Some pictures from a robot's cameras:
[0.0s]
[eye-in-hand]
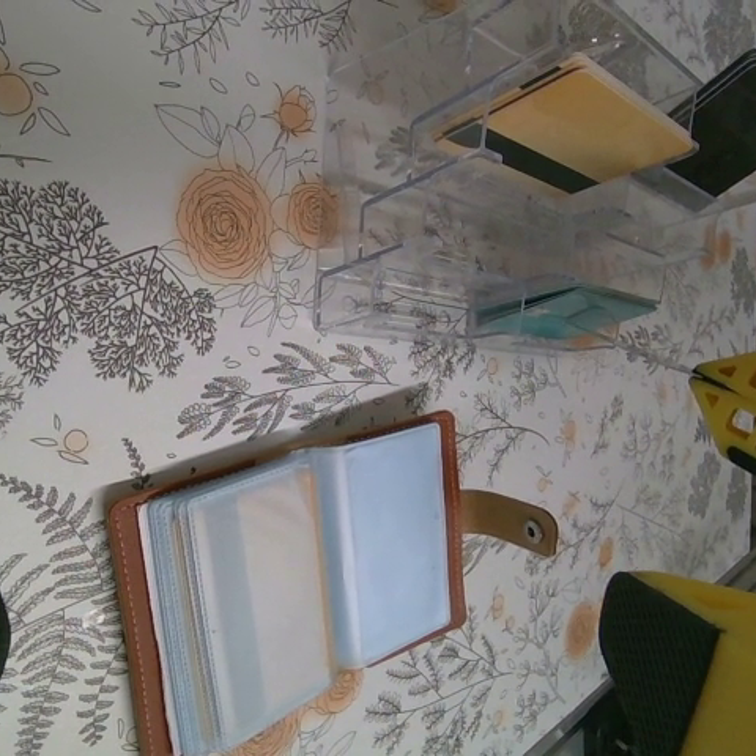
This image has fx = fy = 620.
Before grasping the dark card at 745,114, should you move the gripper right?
yes

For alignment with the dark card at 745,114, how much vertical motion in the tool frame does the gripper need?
up by 0.061 metres

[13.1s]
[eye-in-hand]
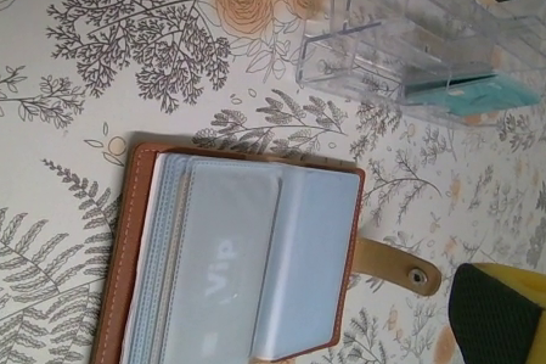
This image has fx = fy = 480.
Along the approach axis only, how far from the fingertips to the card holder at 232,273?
around 0.087 metres

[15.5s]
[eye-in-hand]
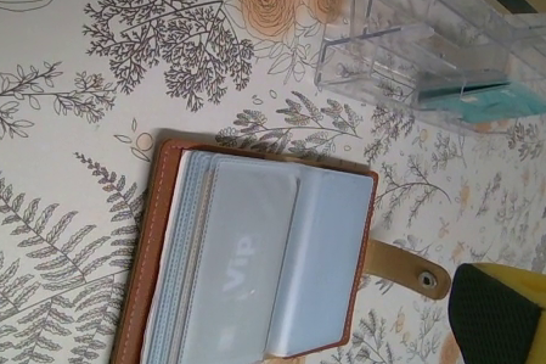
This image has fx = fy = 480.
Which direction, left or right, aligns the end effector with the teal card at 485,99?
right

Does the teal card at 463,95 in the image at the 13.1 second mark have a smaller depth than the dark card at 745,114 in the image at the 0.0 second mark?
no

